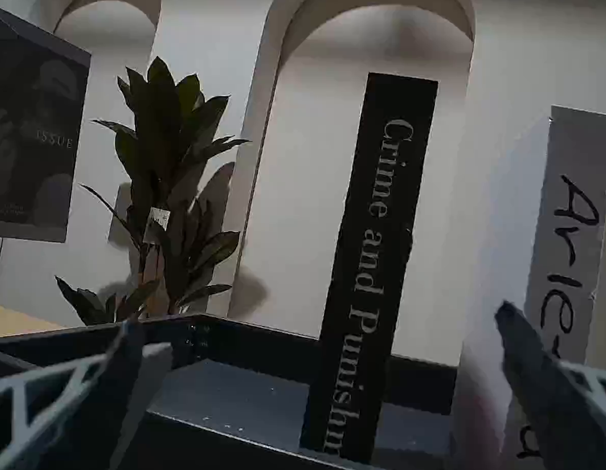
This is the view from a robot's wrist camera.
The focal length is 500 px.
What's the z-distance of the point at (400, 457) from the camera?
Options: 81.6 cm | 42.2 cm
42.2 cm
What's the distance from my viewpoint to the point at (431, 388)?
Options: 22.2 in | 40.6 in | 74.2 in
22.2 in
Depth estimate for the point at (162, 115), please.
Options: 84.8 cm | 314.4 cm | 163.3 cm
163.3 cm
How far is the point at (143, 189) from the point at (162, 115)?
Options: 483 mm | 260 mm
260 mm
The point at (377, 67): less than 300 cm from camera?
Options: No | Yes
Yes
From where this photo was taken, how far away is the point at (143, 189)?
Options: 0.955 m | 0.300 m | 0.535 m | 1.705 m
1.705 m
